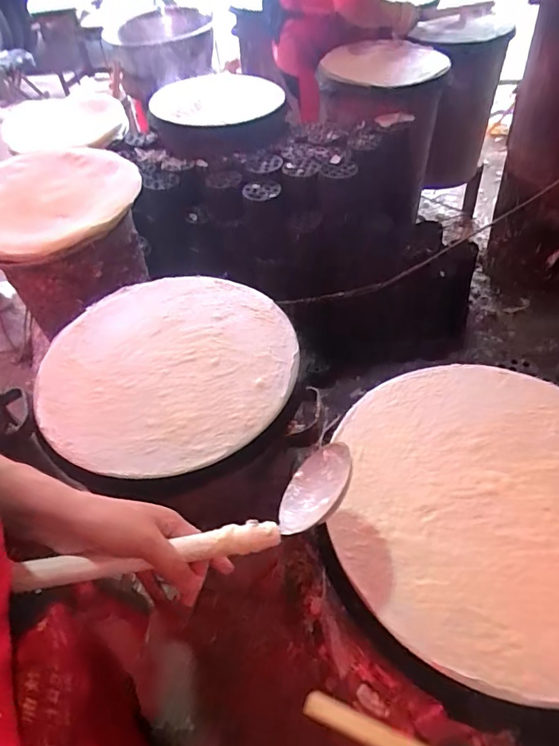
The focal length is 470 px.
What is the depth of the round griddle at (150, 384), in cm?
69.6
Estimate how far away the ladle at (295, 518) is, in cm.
39.8
